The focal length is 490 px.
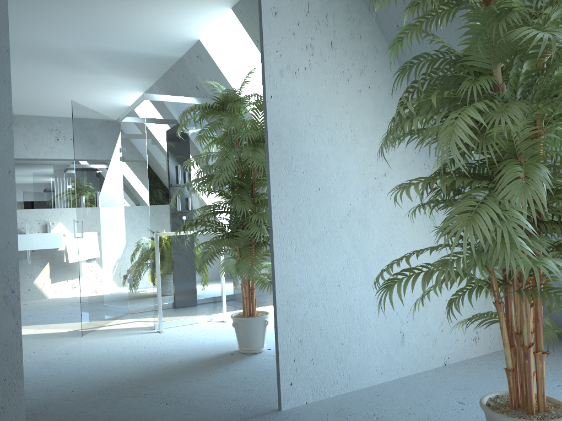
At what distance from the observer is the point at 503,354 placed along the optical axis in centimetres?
311

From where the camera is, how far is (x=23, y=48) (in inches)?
74.5

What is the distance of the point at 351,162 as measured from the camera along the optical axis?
8.70 ft

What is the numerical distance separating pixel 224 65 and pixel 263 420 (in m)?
1.68

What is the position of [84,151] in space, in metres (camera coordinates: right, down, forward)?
(-0.80, -0.24, 1.99)

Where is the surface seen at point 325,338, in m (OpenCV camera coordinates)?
(0.23, 0.66, 2.52)

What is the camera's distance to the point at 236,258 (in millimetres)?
2307

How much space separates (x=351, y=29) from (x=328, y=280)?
138cm

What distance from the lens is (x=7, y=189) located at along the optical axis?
184 centimetres

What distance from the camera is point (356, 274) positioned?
264 centimetres

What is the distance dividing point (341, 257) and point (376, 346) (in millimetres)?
546

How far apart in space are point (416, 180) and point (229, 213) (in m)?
1.00

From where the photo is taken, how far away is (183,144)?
2.20 meters

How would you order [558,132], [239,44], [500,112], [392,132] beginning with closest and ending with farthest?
[500,112], [392,132], [558,132], [239,44]

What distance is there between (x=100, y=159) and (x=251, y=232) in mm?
759

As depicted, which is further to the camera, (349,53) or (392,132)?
(349,53)

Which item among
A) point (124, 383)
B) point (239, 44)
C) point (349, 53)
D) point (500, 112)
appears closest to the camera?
point (500, 112)

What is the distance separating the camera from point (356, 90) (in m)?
2.68

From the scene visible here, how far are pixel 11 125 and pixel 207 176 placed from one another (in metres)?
0.81

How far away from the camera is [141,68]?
212 cm

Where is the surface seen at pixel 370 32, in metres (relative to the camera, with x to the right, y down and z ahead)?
(0.50, -1.00, 2.75)

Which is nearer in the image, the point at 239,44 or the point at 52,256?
the point at 52,256

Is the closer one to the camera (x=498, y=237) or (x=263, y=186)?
(x=498, y=237)
